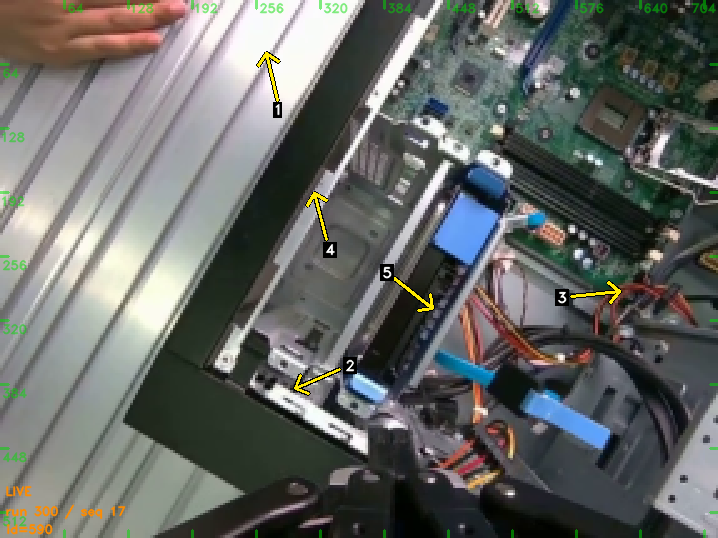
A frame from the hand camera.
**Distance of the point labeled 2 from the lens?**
Roughly 19.9 centimetres

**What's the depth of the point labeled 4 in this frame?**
Roughly 18.6 centimetres

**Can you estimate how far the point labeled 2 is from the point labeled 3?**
Roughly 25.6 centimetres

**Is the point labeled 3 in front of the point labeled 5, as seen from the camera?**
No

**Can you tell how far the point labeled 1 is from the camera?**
Roughly 35.5 centimetres

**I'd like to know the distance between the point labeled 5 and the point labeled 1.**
Roughly 27.0 centimetres

